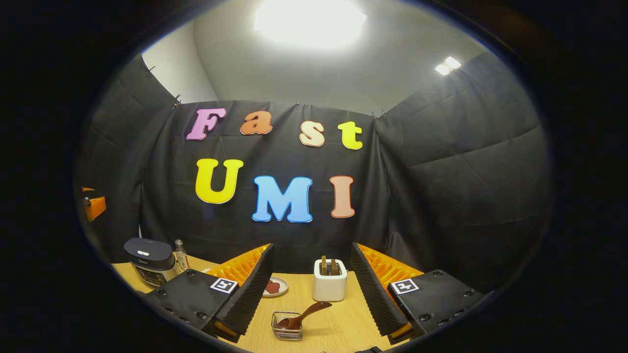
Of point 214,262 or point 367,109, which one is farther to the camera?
point 367,109

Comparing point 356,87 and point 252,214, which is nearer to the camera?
point 252,214

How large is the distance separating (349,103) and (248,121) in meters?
2.012

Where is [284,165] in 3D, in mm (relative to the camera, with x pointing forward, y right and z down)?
(996, -199, -101)

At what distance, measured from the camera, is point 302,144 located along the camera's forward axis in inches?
42.68

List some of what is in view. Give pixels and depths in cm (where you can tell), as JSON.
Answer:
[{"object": "white chopstick holder", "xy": [329, 280], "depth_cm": 44.3}, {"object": "worktop", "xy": [338, 323]}, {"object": "small glass dish", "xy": [287, 332]}]

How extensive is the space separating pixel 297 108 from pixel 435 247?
1478mm

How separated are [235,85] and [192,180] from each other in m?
2.112

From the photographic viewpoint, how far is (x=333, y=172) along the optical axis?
1.084 metres

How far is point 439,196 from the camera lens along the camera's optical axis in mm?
676

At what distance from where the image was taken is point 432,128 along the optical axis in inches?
30.40

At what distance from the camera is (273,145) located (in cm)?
101.7

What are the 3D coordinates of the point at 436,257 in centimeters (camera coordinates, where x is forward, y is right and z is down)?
(55.7, 66.0, 47.9)

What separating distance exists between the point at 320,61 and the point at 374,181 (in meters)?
1.997

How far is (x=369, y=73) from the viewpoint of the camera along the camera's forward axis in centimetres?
176.4

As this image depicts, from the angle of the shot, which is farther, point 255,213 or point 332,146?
point 332,146

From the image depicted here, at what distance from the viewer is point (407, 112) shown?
1.039m

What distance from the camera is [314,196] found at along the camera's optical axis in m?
0.991
